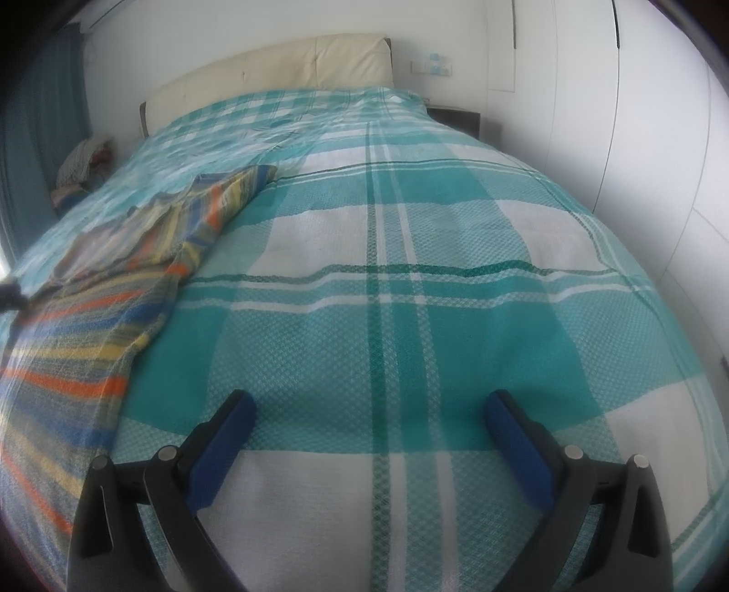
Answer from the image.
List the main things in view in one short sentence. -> A bed with a checked cover and a pale headboard, a striped cloth item, white cabinets, a dark nightstand, a blue curtain and two gripper fingers are in view.
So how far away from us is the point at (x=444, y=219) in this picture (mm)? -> Approximately 174 millimetres.
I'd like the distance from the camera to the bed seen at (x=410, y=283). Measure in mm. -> Approximately 137 millimetres.
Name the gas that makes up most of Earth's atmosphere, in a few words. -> Nitrogen
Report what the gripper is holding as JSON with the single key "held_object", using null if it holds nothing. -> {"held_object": null}
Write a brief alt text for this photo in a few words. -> Gripper's view across a bed in a bedroom
